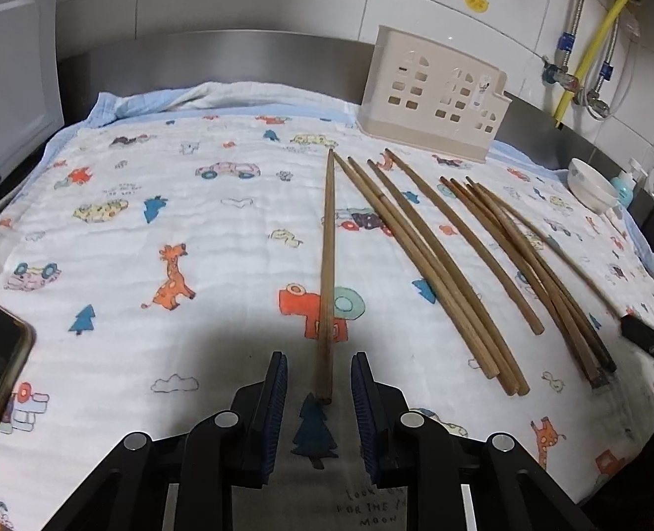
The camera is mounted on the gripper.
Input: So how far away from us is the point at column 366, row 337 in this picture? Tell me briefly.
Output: The point at column 366, row 337 has a depth from the camera of 147 millimeters.
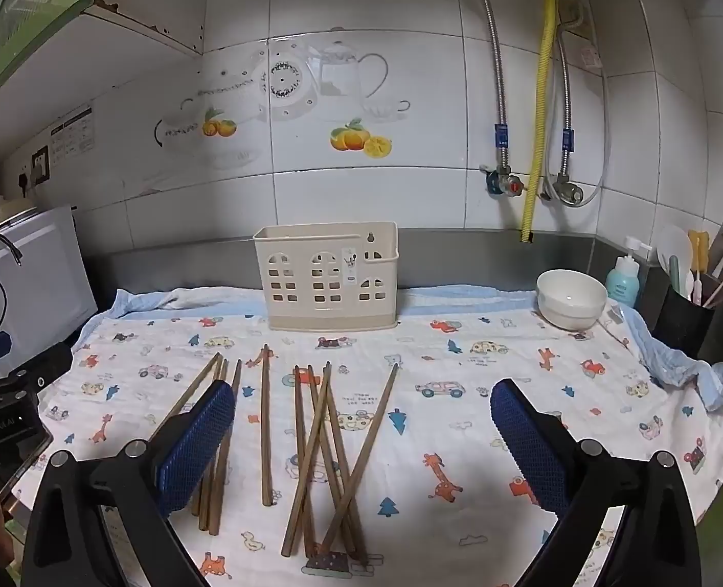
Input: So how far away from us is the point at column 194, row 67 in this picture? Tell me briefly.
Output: The point at column 194, row 67 has a depth from the camera of 393 millimeters.
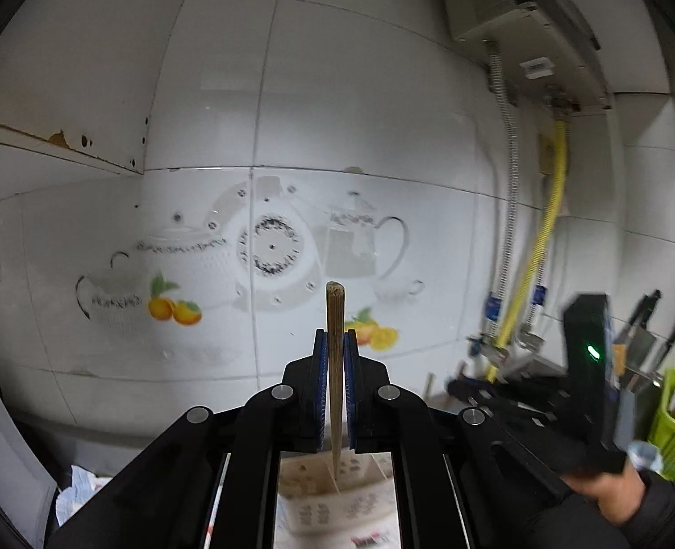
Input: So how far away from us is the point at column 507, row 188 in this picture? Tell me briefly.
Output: The point at column 507, row 188 has a depth from the camera of 412 millimeters.
